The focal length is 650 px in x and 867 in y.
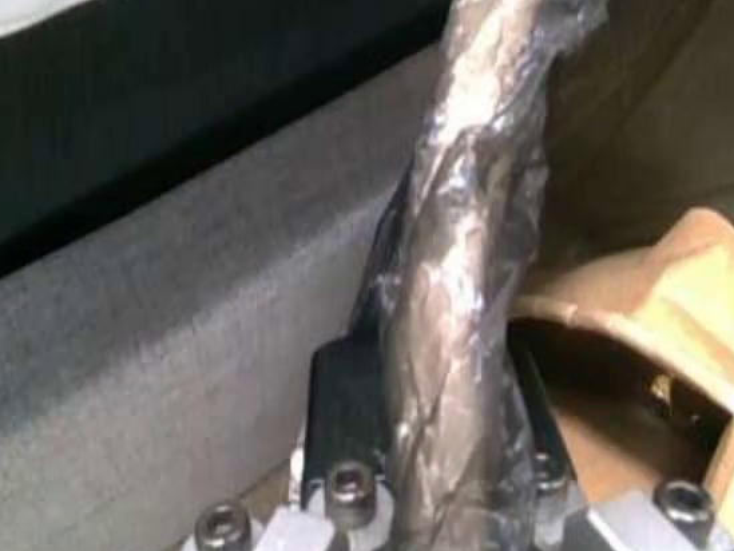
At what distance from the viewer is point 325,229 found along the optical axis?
15.30 inches

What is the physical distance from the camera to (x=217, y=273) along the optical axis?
0.364 m

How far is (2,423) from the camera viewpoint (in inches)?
12.76

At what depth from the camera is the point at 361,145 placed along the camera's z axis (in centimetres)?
40.4

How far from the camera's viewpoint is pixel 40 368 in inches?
12.96
